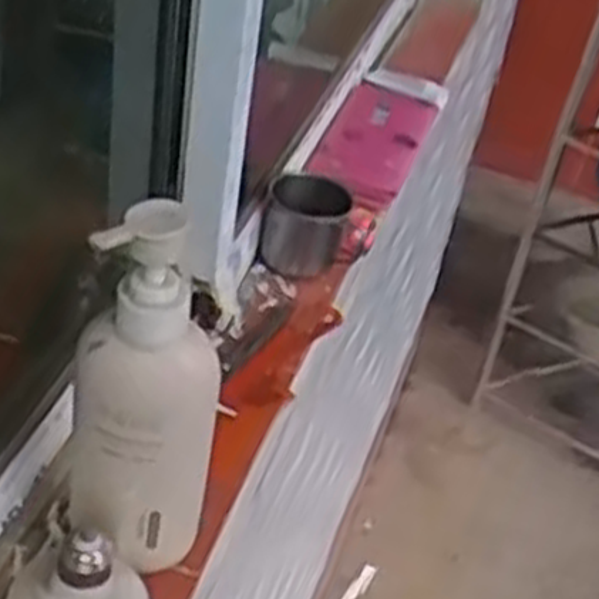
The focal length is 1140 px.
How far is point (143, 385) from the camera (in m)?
0.570
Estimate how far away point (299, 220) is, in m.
0.902
